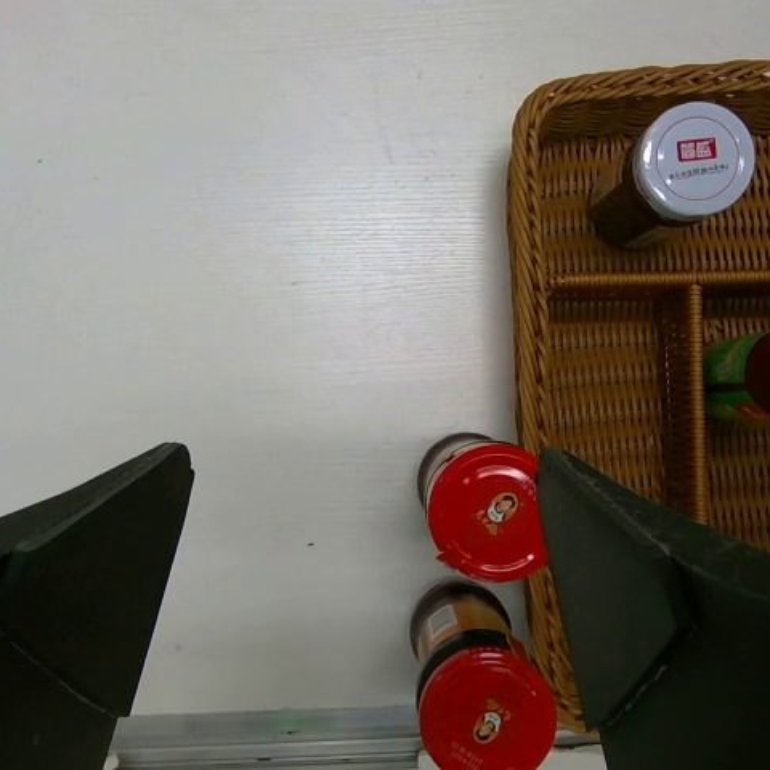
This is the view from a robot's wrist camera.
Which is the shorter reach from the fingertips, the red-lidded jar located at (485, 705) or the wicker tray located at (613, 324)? The red-lidded jar
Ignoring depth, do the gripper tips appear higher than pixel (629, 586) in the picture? Yes
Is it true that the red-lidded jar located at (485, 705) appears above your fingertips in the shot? No
